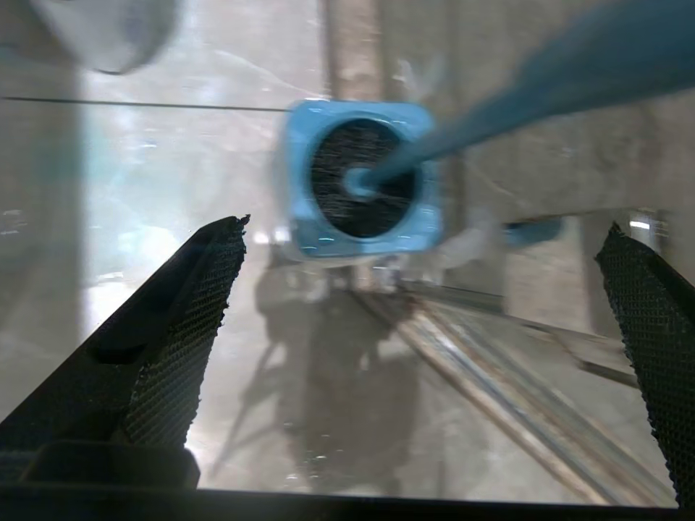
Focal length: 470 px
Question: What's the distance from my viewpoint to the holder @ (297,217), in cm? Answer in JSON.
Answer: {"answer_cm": 29.6}

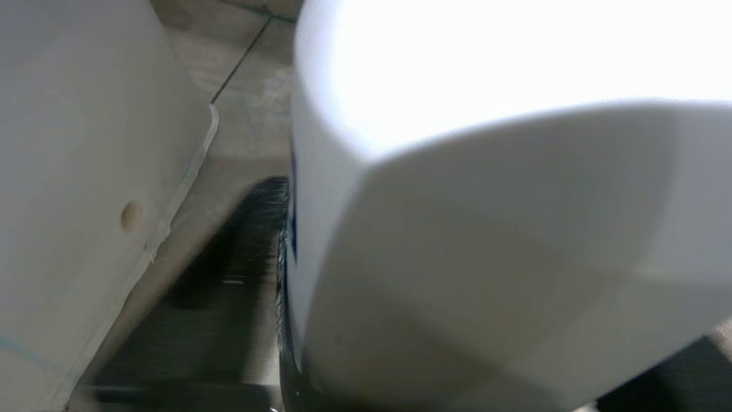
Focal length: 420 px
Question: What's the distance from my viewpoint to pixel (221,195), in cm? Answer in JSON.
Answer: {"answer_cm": 31.5}

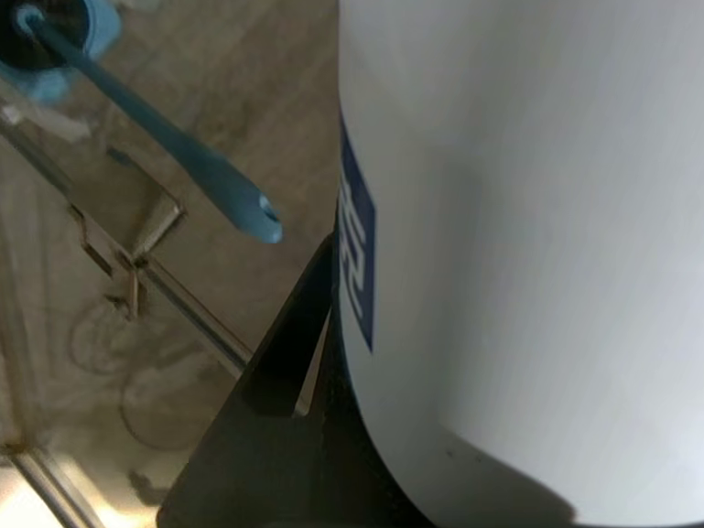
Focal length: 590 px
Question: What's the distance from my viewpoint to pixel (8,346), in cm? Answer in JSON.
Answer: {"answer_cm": 67.8}

